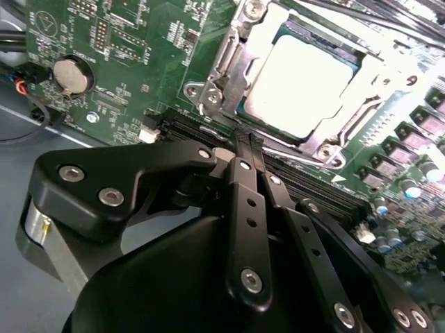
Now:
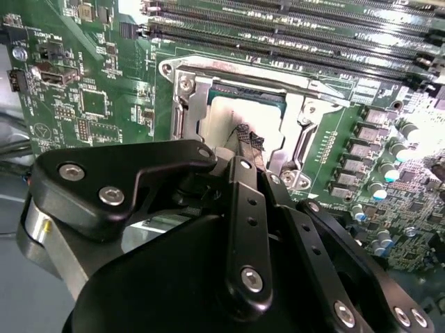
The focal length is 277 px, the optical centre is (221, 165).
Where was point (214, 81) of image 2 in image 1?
[290, 15]
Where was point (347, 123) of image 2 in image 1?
[411, 108]
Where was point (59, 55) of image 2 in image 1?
out of view
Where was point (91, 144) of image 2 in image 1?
[106, 57]
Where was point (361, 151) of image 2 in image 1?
[416, 142]
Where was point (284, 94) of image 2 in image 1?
[363, 54]
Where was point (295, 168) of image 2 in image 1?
[337, 143]
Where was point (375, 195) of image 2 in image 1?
[407, 191]
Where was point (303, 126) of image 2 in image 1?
[367, 99]
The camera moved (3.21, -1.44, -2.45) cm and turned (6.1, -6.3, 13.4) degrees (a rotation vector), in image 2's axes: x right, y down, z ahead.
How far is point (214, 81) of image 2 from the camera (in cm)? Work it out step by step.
Same point in image 1: (290, 15)
Lens distortion: small
With the camera's turn undone = (290, 15) rotated by (-6.1, 6.3, -13.4) degrees = (286, 33)
Shift in x = 286 − 214 = 72 px
Pixels from centre = 286 − 221 = 65 px
Depth = (focal length × move right − pixels from centre × move ahead) ÷ shift = (277 × 3.21 − 65 × (-2.45)) ÷ 72 = (889.17 − (-159.25)) ÷ 72 = 1048.42 ÷ 72 = 14.6 cm
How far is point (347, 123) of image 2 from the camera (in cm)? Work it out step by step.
Same point in image 1: (411, 108)
Lens distortion: small
With the camera's turn undone = (411, 108) rotated by (-6.1, 6.3, -13.4) degrees = (437, 86)
Shift in x = 437 − 347 = 90 px
Pixels from centre = 437 − 221 = 216 px
Depth = (focal length × move right − pixels from centre × move ahead) ÷ shift = (277 × 3.21 − 216 × (-2.45)) ÷ 90 = (889.17 − (-529.2)) ÷ 90 = 1418.37 ÷ 90 = 15.8 cm
